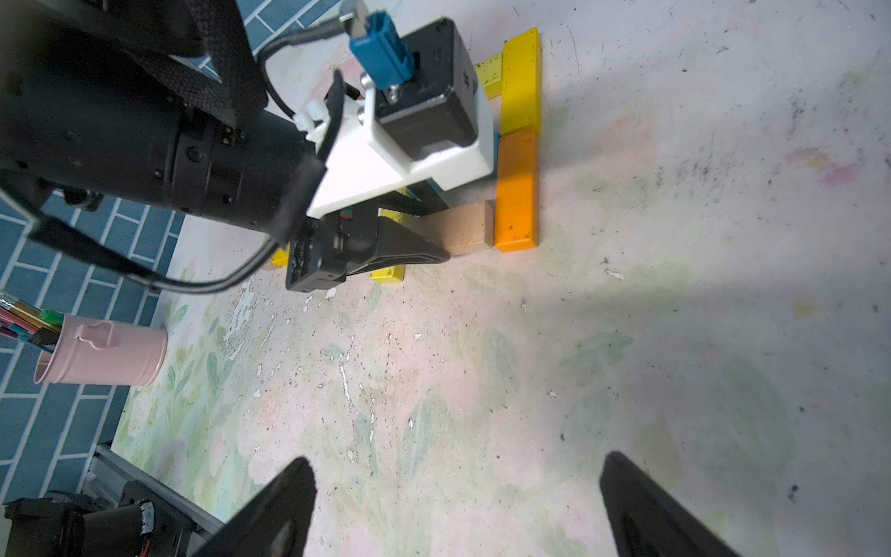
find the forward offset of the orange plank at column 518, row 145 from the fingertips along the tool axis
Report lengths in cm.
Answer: 19.7cm
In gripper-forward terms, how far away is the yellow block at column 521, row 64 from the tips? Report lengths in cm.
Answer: 24.5cm
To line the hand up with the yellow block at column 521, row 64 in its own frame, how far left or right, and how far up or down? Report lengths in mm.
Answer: right by 57mm and up by 127mm
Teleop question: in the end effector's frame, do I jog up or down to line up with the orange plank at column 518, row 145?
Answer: up
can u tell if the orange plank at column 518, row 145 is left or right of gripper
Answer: right
